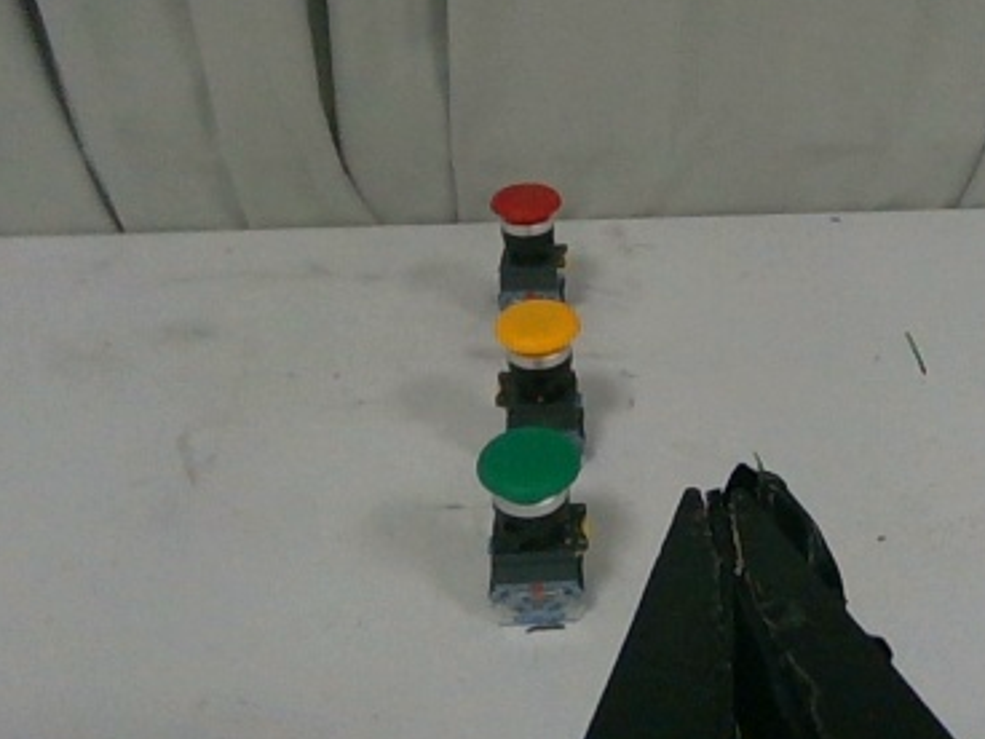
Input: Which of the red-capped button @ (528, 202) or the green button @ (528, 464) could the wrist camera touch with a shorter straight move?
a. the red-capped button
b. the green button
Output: b.
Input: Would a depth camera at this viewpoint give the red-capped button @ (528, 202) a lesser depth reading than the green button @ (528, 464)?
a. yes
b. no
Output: b.
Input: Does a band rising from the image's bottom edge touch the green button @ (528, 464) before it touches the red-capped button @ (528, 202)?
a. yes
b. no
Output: a.
